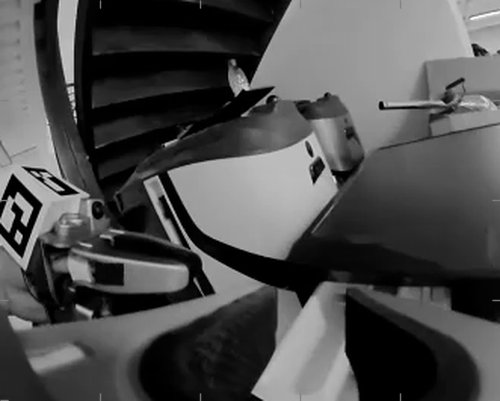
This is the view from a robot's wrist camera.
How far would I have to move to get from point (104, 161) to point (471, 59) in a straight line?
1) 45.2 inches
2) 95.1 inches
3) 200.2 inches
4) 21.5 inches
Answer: 2)
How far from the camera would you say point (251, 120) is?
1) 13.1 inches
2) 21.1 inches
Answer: 2)
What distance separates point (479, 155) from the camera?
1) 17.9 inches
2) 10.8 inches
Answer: 2)
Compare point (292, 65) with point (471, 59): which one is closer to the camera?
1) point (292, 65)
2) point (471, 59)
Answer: 2)
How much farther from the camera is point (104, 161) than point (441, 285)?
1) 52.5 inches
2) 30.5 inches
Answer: 1)
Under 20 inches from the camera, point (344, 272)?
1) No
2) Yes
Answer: 2)
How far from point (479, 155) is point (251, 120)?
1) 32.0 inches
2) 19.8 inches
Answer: 2)
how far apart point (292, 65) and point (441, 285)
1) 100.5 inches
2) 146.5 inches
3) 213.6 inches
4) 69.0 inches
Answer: 4)
